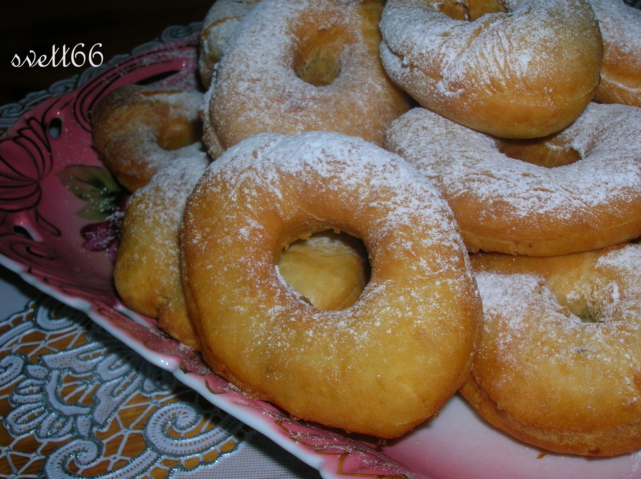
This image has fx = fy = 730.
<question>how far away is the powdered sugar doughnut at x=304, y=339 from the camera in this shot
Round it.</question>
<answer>19 centimetres</answer>
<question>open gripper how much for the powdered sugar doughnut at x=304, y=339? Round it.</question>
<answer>9 centimetres</answer>
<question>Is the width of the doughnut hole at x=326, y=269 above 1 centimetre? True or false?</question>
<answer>true</answer>
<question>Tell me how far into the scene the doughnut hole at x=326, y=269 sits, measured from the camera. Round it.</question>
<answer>22 centimetres</answer>
